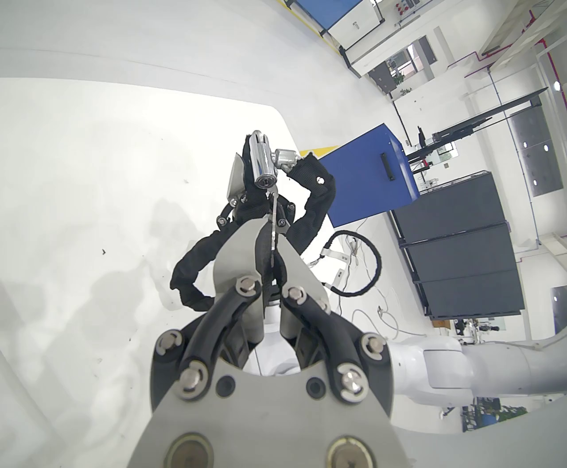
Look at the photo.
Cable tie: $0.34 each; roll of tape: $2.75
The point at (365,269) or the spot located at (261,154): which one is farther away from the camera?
The point at (365,269) is further away.
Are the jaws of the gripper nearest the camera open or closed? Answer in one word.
Closed
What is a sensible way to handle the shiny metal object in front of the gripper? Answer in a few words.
Grip firmly, since it may slip
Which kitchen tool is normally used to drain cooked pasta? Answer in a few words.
A colander
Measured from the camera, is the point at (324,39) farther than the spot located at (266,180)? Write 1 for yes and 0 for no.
1
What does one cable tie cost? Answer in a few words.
$0.34 each
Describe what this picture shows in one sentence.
A grey and black robotic gripper reaches over a white surface towards a shiny metal object by a second, black-covered gripper, with a blue box and dark panels in the bright room behind.
